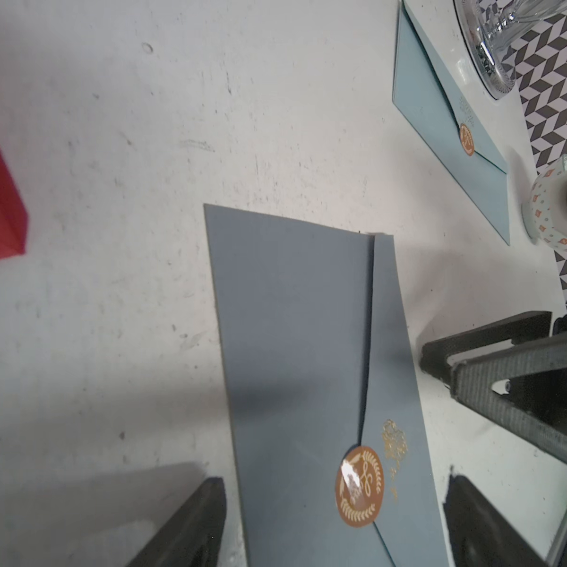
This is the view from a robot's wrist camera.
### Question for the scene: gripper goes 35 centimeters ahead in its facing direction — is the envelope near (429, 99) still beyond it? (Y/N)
N

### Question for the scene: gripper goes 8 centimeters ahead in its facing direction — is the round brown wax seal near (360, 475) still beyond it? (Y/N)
N

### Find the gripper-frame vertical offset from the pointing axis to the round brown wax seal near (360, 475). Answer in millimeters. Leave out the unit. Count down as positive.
41

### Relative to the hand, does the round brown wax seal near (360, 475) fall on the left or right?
right

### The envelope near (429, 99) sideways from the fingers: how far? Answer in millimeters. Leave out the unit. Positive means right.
96

